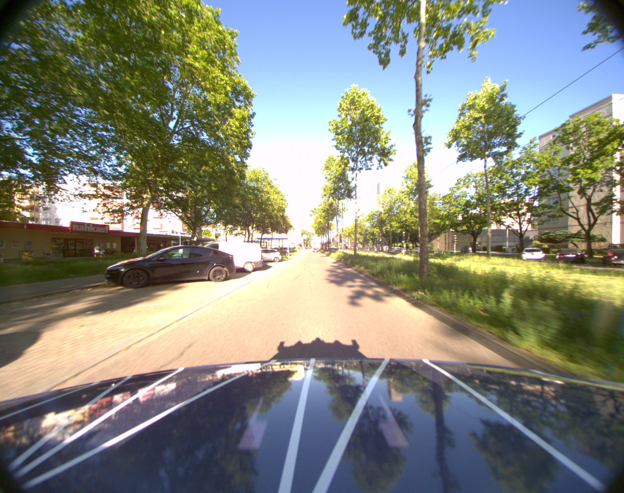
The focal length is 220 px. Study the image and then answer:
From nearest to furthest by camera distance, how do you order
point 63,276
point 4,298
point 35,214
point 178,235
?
point 4,298
point 63,276
point 178,235
point 35,214

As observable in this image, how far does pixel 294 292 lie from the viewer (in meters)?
8.13

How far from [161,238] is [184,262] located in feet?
139

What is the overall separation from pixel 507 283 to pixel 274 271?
12911mm

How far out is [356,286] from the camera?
910 cm

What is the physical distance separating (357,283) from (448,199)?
44.4m

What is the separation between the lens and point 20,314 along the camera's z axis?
5.41 m

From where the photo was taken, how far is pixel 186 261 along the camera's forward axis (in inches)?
400

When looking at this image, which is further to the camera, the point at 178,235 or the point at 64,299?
the point at 178,235

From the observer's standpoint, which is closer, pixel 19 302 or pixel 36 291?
pixel 19 302

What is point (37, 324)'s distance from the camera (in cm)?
480

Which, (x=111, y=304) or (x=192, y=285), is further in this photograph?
(x=192, y=285)

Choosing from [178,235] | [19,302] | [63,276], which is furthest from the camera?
[178,235]

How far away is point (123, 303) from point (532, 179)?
39.9 metres

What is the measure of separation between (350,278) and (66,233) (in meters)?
34.4

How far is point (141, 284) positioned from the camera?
8076 mm

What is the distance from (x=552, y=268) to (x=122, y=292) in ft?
69.8

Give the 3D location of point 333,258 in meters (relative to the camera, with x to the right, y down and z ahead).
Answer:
(2.59, 1.16, 27.77)

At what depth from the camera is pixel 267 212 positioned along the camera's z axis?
45.1 meters

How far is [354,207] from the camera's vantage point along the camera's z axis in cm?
1951

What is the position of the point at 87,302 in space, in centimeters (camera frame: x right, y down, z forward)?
(-678, 160, 658)

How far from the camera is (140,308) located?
6.09 meters

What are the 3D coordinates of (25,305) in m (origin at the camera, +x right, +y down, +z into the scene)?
(-7.93, 1.54, 6.03)
